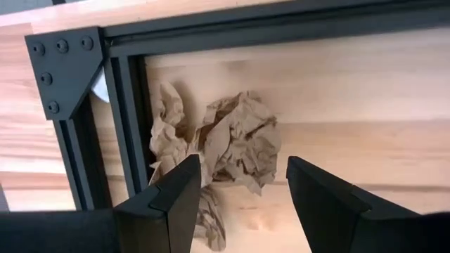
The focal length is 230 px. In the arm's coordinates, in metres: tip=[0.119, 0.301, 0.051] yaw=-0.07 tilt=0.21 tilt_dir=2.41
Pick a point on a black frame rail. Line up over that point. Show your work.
Black frame rail: at (69, 53)
Going straight down, the gripper lands at: (251, 151)
Offset right in the picture ≈ -0.124 m
Offset up in the picture ≈ 0.061 m
Picture right, in the arm's axes = (cos(yaw), sin(yaw)) = (cos(-0.07), sin(-0.07)) = (0.998, -0.070)
Picture up, in the arm's axes = (-sin(yaw), cos(yaw)) = (0.070, 0.998)
Move = offset right × picture right + offset up × picture up = -0.124 × (0.998, -0.070) + 0.061 × (0.070, 0.998) = (-0.119, 0.070) m
New position = tip + move = (0.119, 0.301) + (-0.119, 0.070) = (0.000, 0.371) m
Length of the move = √((-0.119)² + 0.070²) = 0.138 m
Lined up before the move (within 0.02 m)? 0.138 ≥ 0.02, so no
